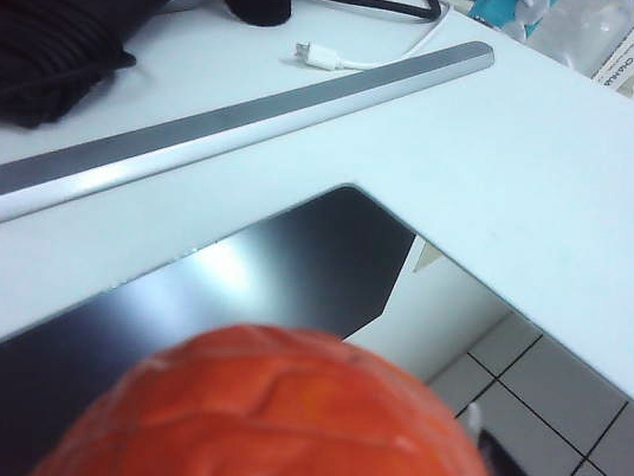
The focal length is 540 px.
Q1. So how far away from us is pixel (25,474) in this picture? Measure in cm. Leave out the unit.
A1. 12.2

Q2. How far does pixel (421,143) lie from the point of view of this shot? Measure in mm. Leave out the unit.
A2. 252

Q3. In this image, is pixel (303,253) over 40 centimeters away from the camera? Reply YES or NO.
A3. NO

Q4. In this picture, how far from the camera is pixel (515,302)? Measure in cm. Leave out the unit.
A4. 18.7

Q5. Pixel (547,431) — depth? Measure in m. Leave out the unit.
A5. 0.149

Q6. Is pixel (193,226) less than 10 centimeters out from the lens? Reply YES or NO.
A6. NO

